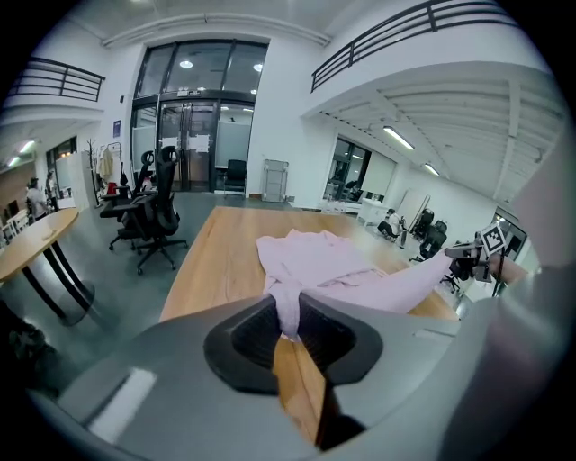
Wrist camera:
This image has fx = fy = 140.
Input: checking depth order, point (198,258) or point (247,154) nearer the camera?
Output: point (198,258)
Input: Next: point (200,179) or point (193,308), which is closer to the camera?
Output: point (193,308)
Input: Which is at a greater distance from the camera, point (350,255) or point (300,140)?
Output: point (300,140)
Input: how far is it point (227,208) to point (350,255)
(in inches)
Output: 29.7 inches
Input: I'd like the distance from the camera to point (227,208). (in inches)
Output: 32.5 inches
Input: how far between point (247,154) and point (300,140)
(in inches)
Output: 56.9 inches
